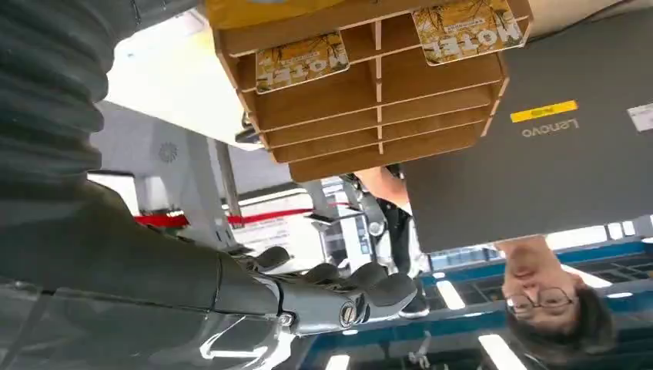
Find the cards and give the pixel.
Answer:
(303, 62)

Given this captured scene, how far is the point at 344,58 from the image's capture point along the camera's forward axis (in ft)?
0.613

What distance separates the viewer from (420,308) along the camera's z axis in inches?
86.39

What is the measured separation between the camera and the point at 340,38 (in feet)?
0.652

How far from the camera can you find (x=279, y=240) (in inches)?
307.27
